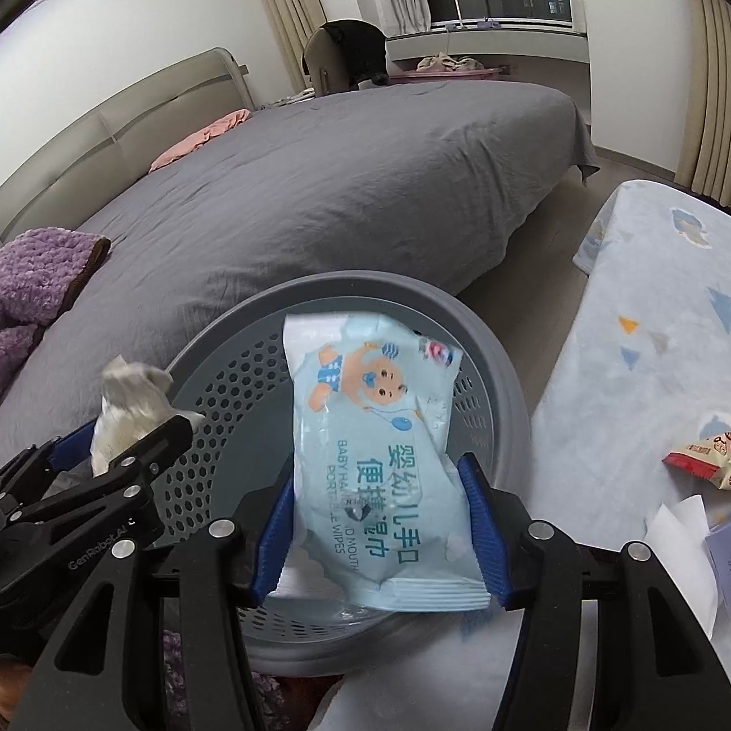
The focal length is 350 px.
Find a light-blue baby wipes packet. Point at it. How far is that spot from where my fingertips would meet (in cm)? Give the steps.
Where the fingertips would meet: at (384, 479), depth ≈ 12.9 cm
Light-blue baby wipes packet: at (380, 501), depth ≈ 9.5 cm
Ahead = object depth − fingertip depth = 9.5 − 12.9 = -3.4 cm
Right of the fingertips ≈ -0.1 cm
Down from the fingertips ≈ -0.3 cm
Distance = √(ahead² + right² + down²) = √((-3.4)² + (-0.1)² + (-0.3)²) = 3.4 cm
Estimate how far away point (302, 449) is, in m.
0.102
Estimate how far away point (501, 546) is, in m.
0.074
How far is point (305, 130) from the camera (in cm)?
63.7
